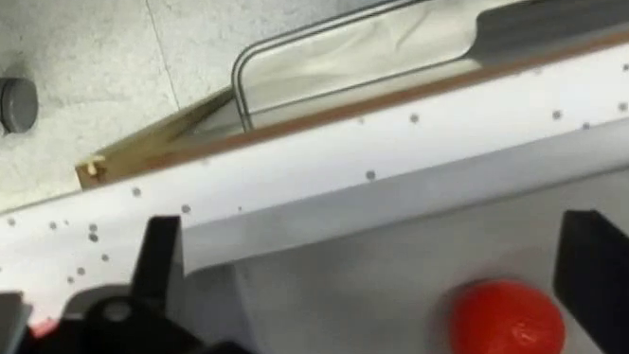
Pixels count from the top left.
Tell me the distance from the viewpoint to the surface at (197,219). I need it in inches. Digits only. 9.2
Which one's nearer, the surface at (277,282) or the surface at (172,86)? surface at (277,282)
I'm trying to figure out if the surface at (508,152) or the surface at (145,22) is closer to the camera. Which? surface at (508,152)
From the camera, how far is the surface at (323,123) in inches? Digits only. 9.0
